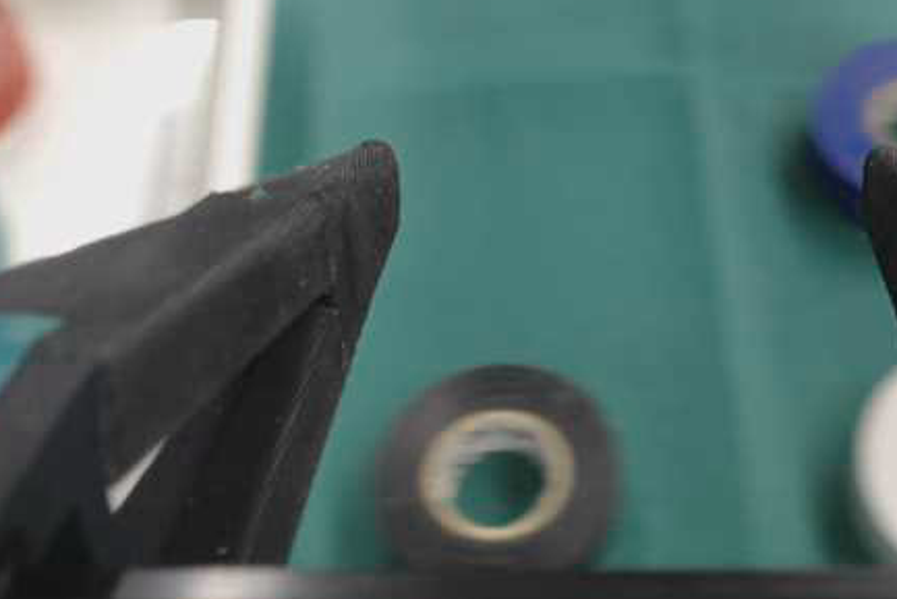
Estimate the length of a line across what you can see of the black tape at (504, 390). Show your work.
Physical size ≈ 6.5 cm
Edge pixels: (377, 468), (615, 465)
Size in pixels = √((615 - 377)² + (468 - 465)²) = 238 px
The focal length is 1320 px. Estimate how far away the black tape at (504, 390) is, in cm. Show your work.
Depth = focal length × physical size / size in pixels = 1320 × 6.5 / 238 = 36.1 cm
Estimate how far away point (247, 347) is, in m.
0.120
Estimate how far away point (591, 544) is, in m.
0.350
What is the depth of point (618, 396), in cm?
39.8
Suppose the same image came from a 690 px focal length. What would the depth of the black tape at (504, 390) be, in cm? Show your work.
Depth = focal length × physical size / size in pixels = 690 × 6.5 / 238 = 18.8 cm
